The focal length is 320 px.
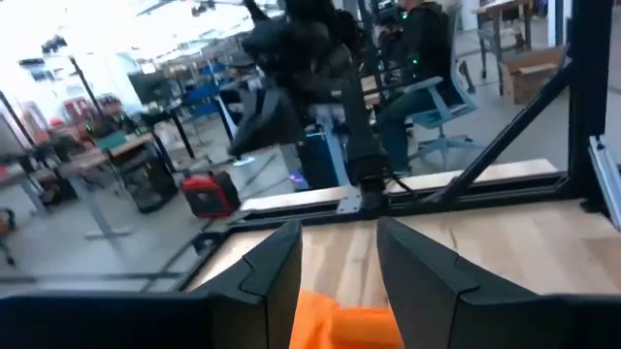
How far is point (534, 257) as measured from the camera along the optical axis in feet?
1.479

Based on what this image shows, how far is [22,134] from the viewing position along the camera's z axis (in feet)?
11.816

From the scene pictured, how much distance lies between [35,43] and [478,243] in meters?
5.181

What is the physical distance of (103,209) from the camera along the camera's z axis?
434.5cm

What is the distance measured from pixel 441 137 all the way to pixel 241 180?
224.8 centimetres

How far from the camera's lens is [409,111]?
232.6 centimetres

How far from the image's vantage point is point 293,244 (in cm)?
8.1

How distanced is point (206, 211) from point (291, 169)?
37.94 inches

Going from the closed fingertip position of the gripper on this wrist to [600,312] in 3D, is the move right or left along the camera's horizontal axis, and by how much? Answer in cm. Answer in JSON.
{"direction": "right", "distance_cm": 2.2}

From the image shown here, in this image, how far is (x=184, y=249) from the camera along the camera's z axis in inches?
104.54

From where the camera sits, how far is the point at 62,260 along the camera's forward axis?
3191 mm

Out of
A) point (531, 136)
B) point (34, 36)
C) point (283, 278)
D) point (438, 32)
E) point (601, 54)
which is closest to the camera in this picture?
point (283, 278)

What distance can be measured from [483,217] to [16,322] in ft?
2.083

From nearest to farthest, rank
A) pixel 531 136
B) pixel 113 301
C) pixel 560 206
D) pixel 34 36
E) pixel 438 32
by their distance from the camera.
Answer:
pixel 113 301, pixel 560 206, pixel 438 32, pixel 531 136, pixel 34 36

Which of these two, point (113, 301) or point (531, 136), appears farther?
point (531, 136)

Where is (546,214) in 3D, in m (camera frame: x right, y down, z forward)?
(0.396, 0.064, 0.526)

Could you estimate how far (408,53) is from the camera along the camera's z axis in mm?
2166

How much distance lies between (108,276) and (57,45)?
10.456ft

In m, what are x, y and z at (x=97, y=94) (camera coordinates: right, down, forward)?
(-2.908, -1.115, 4.210)

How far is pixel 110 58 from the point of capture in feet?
13.831

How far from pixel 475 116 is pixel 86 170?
406.1 centimetres

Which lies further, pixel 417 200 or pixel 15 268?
pixel 15 268

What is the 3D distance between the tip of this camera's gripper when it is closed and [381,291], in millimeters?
412

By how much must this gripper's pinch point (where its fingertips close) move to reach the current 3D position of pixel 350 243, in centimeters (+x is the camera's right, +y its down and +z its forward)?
(6.4, 11.1, 50.3)

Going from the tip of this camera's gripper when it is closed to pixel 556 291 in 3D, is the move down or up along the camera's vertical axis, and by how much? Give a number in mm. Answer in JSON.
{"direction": "down", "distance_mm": 126}

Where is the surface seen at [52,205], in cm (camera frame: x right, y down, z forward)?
(-427.3, 46.4, 511.8)

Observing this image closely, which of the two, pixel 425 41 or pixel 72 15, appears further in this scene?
pixel 72 15
